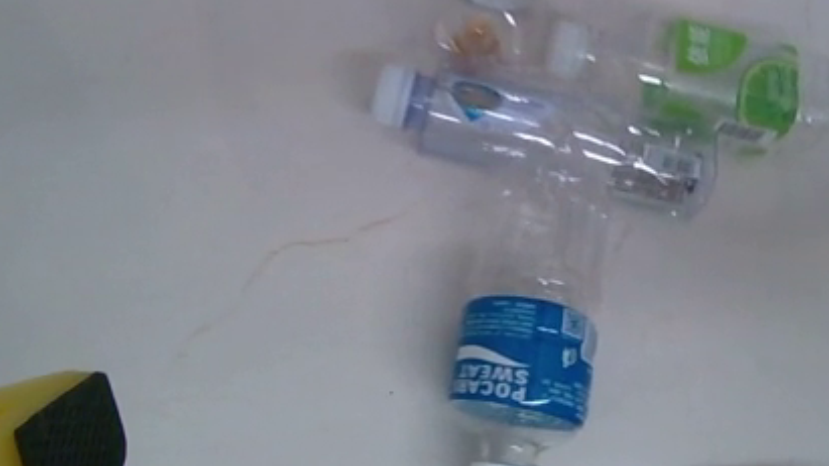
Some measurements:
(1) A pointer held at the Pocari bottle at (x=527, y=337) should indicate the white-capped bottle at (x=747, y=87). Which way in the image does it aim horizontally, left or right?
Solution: Right.
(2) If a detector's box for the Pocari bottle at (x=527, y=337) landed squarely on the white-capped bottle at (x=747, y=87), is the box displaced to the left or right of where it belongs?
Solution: Right.
